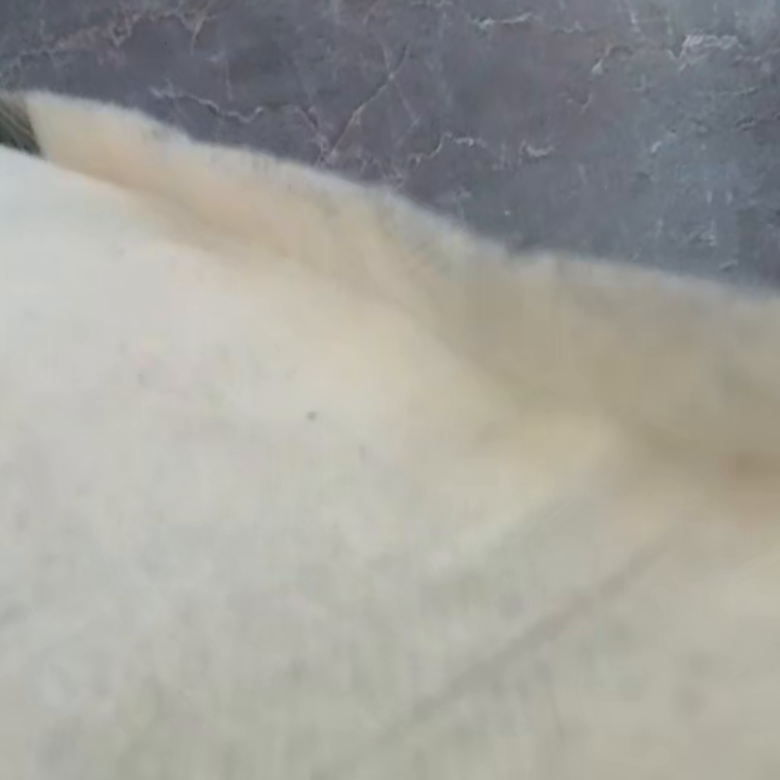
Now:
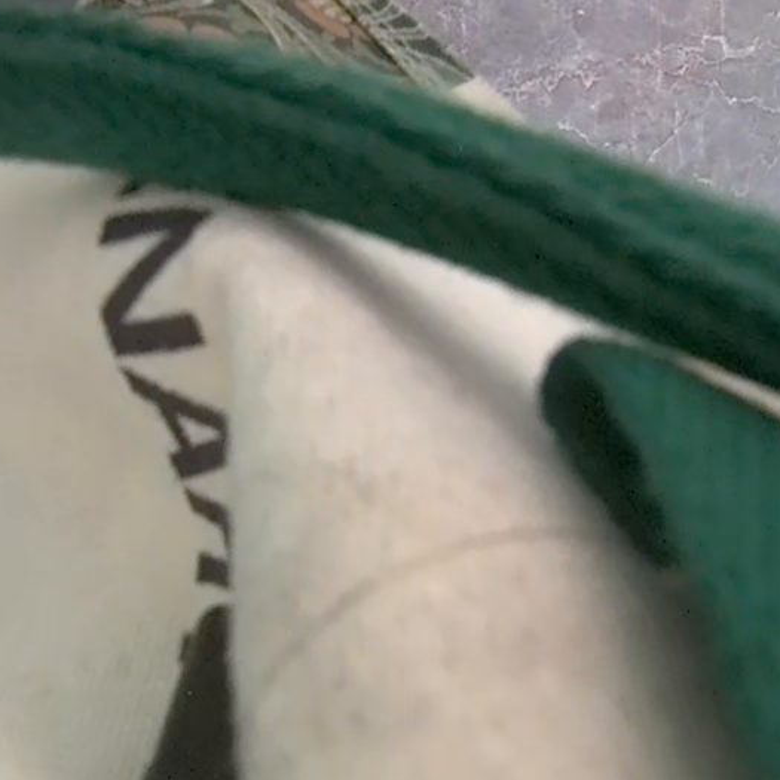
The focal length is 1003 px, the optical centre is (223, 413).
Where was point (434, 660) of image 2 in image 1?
moved
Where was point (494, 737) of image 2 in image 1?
moved
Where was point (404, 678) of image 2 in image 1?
moved
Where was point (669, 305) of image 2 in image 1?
moved
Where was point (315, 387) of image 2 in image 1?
moved
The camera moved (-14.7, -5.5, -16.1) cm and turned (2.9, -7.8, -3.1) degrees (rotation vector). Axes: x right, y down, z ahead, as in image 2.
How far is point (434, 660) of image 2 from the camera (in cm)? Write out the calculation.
In image 1: it moved, so can't triangulate
Depth by eye: about 6.8 cm
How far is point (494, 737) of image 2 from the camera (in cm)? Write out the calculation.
In image 1: it moved, so can't triangulate
Depth by eye: about 6.6 cm
